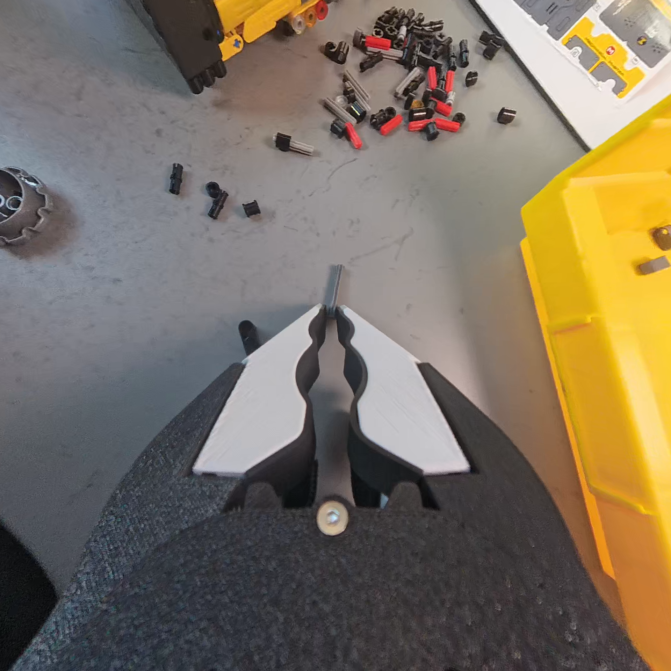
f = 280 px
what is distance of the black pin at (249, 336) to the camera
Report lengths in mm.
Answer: 145 mm
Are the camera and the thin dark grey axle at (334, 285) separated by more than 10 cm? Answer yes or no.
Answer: yes
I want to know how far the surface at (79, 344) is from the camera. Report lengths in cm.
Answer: 14.0 cm
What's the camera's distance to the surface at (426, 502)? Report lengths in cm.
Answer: 6.1 cm
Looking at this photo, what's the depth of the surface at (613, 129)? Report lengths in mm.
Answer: 189 mm
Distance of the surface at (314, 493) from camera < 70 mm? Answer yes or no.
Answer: no
